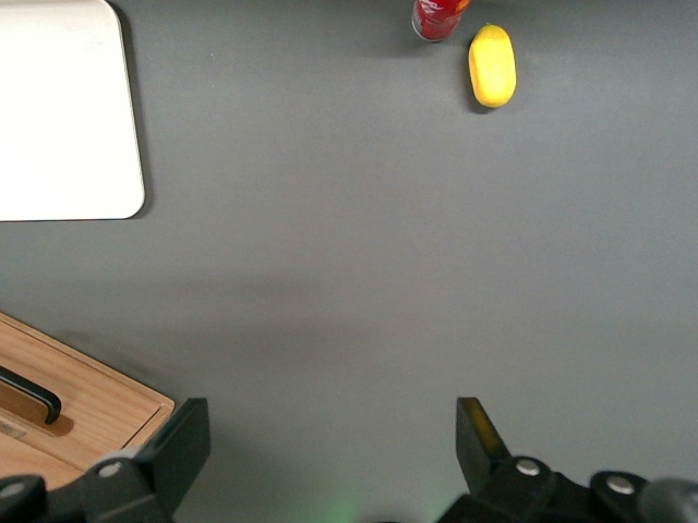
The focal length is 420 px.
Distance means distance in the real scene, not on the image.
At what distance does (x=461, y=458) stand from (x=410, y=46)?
1.593 ft

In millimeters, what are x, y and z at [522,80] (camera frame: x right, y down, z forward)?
(201, -217, 497)

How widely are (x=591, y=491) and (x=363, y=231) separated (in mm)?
469

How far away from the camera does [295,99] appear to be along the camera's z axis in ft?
1.687

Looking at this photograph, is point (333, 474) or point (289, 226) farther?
point (333, 474)

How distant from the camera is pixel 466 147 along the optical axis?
51.9 cm

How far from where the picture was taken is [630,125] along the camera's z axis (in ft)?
1.654

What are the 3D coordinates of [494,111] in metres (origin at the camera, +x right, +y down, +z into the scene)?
(0.171, -0.183, 0.507)

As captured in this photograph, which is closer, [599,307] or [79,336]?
[599,307]

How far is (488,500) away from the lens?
7.9cm

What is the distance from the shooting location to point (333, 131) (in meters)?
0.521

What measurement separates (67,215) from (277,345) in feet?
1.096

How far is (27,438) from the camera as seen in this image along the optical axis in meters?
0.474

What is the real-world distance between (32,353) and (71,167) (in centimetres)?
26.1

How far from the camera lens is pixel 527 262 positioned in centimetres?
54.9

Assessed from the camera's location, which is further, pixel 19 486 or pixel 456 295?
pixel 456 295

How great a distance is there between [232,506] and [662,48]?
0.860 metres

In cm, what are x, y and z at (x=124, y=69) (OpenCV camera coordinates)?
(-28.2, -23.8, 51.3)

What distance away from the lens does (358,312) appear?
22.69 inches

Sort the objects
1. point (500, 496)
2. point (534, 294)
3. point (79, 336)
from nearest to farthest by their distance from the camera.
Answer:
point (500, 496), point (534, 294), point (79, 336)

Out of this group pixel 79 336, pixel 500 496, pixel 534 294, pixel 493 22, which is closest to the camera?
pixel 500 496

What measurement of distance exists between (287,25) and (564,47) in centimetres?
32.7

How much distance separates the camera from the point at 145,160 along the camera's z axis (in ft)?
1.771
